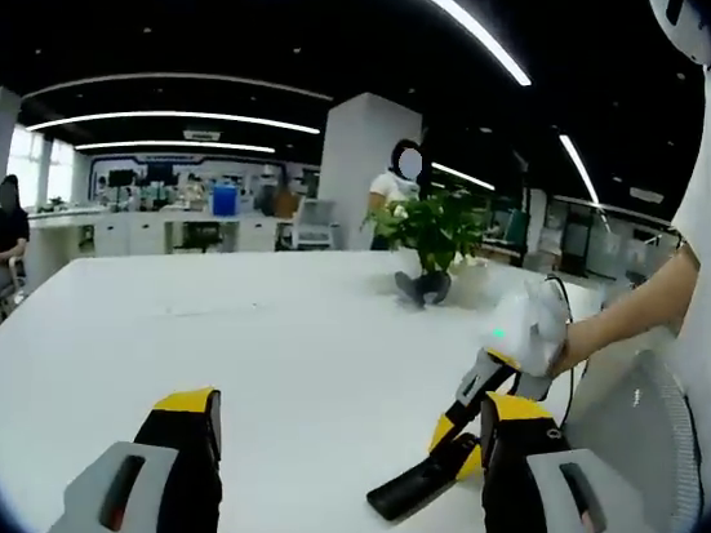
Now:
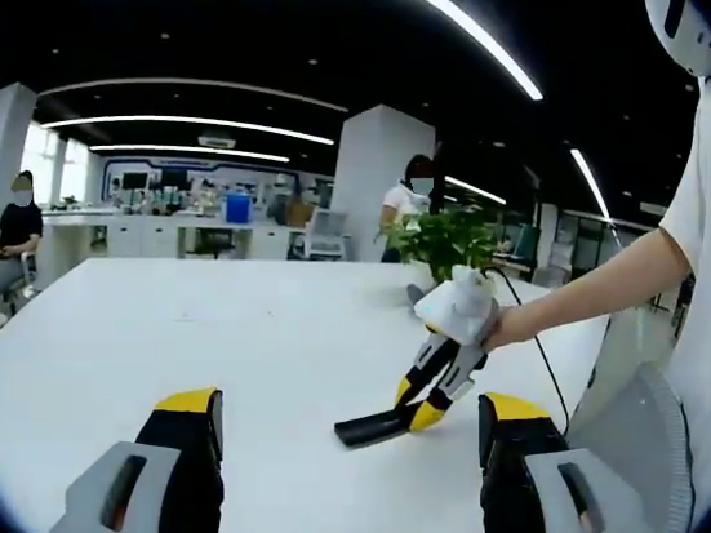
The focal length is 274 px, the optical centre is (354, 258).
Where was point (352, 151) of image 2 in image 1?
[338, 140]
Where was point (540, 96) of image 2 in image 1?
[528, 82]
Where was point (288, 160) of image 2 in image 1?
[274, 151]
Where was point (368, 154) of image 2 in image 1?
[354, 142]
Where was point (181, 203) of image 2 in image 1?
[168, 198]
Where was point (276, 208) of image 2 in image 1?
[263, 199]
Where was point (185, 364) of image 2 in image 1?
[165, 365]
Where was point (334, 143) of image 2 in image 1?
[320, 133]
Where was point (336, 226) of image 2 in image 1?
[323, 215]
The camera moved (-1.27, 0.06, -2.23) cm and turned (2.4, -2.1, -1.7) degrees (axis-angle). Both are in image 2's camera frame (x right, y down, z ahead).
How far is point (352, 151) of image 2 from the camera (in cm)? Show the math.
Match in image 1: (338, 140)
Lens distortion: too large to triangulate
Depth by eye: about 344.7 cm
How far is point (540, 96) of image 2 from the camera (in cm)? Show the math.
Match in image 1: (528, 82)
Lens distortion: too large to triangulate
Depth by eye: about 184.0 cm
